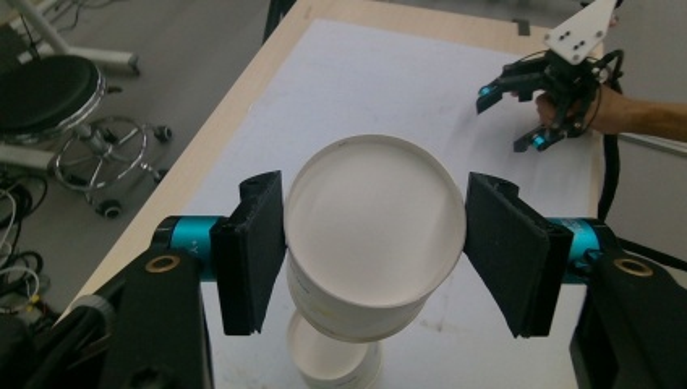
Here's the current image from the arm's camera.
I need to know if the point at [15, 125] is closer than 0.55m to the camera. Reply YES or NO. NO.
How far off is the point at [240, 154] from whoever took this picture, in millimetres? I'd estimate 522mm.
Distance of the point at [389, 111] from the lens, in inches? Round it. 22in, roughly.
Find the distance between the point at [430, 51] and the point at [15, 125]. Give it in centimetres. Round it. 103cm or so.
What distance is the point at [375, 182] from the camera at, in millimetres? The depth is 97mm.
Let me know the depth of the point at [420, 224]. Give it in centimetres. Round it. Roughly 9cm.
